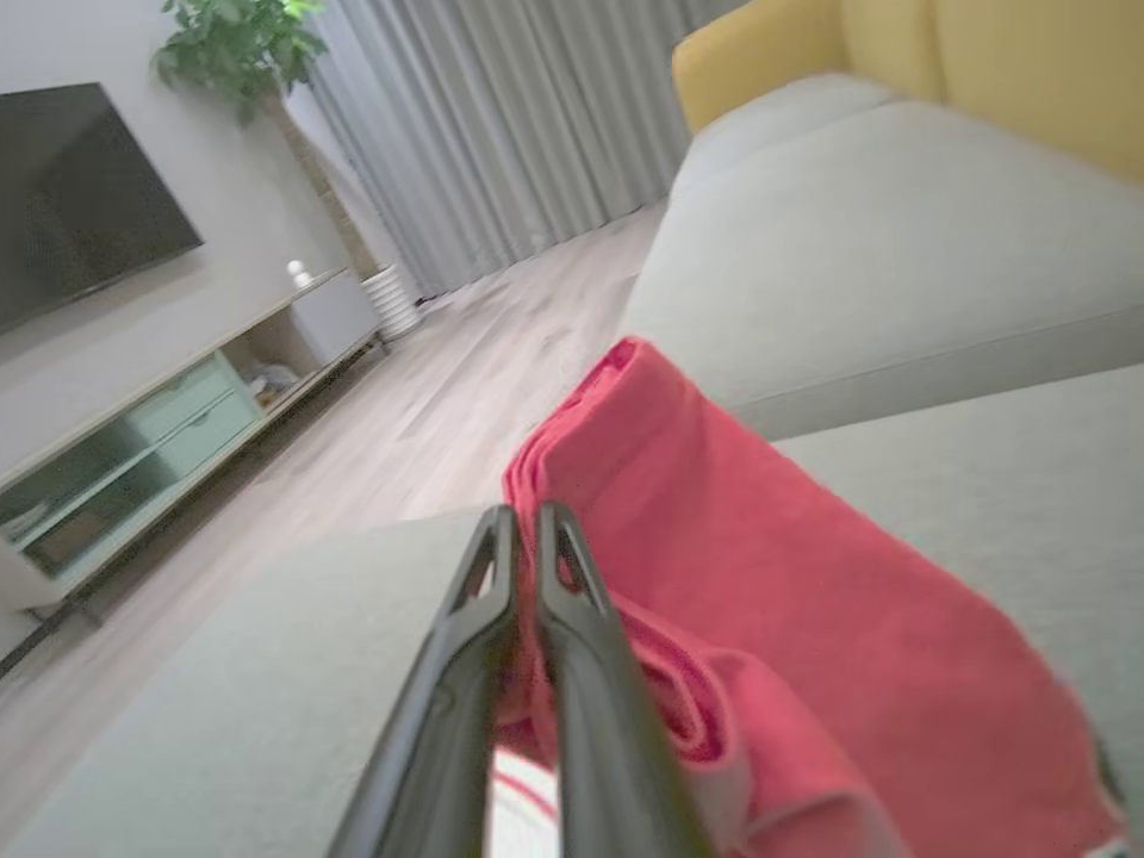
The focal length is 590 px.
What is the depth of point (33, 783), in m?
1.201
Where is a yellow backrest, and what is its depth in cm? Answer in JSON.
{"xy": [1136, 81], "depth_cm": 52.1}
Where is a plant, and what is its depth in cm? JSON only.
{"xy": [241, 49], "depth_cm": 271.9}
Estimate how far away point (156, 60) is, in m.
2.631
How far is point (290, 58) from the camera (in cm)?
278.6
